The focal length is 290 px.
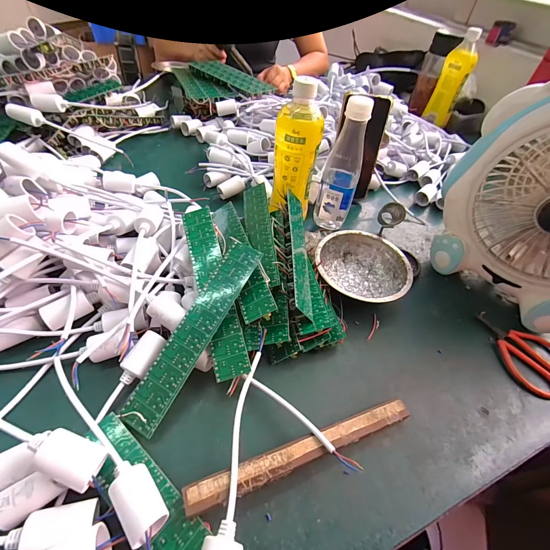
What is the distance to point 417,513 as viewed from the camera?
255 mm

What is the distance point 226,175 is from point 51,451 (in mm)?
466

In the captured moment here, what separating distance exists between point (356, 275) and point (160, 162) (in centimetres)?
46.7

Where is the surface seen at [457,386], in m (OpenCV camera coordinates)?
(0.207, 0.126, 0.335)

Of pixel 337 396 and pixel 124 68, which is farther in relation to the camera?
pixel 124 68

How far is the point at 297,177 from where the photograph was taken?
0.434 metres

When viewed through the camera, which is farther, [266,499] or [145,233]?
[145,233]

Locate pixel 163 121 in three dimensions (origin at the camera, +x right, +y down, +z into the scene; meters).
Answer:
(-0.264, -0.361, 0.696)

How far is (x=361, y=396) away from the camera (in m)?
0.322

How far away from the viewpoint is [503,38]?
2.548 ft

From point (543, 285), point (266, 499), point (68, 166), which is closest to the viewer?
point (266, 499)

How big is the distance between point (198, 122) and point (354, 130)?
17.09 inches

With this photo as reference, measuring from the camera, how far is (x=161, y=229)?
15.71 inches

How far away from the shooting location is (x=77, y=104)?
56.6cm

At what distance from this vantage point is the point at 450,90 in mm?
765

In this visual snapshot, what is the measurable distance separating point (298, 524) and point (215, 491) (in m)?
0.077

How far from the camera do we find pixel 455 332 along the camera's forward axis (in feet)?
1.274

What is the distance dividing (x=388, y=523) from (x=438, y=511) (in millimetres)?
48

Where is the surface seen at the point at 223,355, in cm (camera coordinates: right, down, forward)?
(-5.2, 8.1, 29.8)

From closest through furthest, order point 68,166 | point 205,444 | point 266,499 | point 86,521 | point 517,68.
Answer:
point 86,521 → point 266,499 → point 205,444 → point 68,166 → point 517,68

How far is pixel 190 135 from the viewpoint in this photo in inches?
26.74

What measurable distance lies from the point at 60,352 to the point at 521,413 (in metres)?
0.500

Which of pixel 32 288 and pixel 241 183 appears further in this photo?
pixel 241 183
